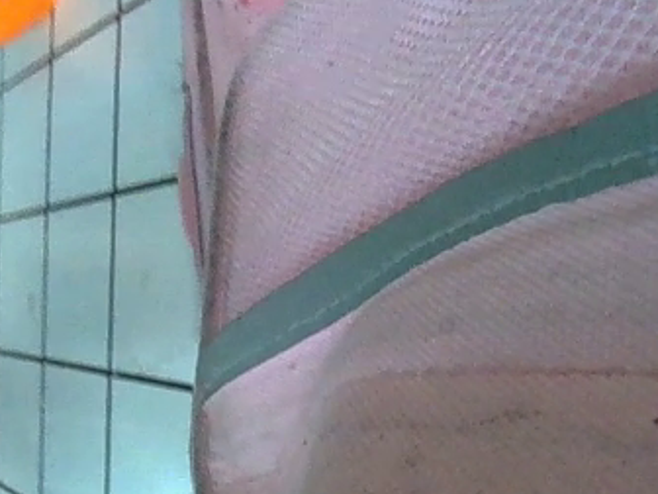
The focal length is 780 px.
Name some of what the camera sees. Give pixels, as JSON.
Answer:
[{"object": "pink mesh cloth", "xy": [566, 340]}]

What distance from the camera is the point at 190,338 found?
0.357 m

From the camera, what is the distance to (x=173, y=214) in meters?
0.377

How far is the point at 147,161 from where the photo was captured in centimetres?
40.1

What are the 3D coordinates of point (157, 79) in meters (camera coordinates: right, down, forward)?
(-0.088, -0.085, 0.397)

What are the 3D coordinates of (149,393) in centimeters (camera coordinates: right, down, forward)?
(-9.2, 7.5, 38.4)

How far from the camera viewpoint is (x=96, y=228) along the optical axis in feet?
1.449

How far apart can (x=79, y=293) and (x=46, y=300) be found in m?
0.055

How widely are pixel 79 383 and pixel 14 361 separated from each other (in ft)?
0.380

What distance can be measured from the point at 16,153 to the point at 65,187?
99mm

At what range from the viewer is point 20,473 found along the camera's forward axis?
0.515 meters

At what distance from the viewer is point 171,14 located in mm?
391

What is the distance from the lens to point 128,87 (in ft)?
1.383

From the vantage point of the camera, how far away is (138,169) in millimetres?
408
